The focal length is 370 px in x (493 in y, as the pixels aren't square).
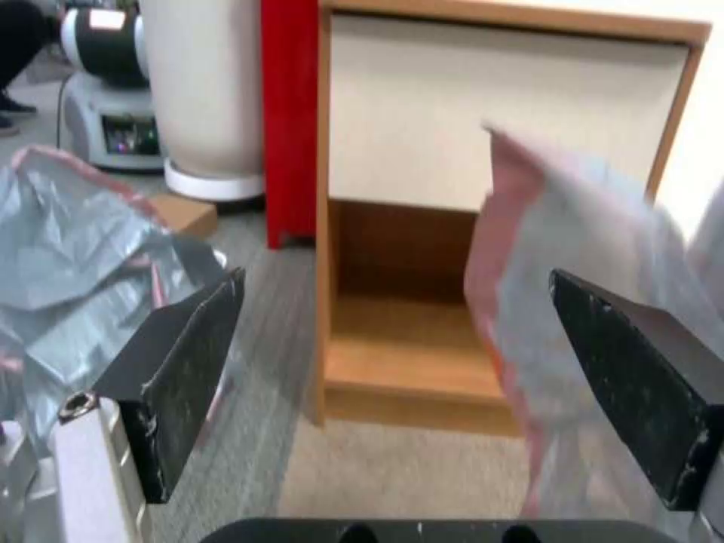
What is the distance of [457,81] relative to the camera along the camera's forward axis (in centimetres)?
38.3

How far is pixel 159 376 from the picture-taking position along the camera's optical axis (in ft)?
0.243

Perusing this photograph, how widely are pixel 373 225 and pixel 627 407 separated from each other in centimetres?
69.7

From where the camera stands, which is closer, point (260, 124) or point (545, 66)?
point (545, 66)

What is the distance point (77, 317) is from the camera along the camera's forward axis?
1.536 feet

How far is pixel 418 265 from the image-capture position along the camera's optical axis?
31.38 inches

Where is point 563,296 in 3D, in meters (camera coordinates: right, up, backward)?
(0.062, -0.006, -0.114)

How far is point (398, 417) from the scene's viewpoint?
0.567m

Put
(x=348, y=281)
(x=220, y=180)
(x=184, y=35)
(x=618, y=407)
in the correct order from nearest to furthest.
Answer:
(x=618, y=407) → (x=348, y=281) → (x=184, y=35) → (x=220, y=180)

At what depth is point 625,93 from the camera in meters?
0.381

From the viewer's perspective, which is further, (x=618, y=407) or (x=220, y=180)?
(x=220, y=180)

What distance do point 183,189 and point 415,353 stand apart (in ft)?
2.644

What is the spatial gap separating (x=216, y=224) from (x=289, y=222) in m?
0.246

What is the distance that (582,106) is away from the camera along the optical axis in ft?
1.272

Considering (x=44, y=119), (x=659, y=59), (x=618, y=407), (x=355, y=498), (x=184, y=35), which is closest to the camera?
(x=618, y=407)

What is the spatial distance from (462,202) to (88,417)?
16.13 inches

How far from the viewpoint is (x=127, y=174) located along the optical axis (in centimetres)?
131.3

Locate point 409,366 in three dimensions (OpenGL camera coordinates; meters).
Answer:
(0.073, -0.109, -0.570)

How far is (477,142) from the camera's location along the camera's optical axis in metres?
0.406

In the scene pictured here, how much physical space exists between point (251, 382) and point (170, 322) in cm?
56.9

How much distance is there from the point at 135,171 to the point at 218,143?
1.727 feet

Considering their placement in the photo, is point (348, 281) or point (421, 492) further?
point (348, 281)

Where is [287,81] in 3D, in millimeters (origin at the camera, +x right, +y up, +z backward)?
(-171, 325, -838)
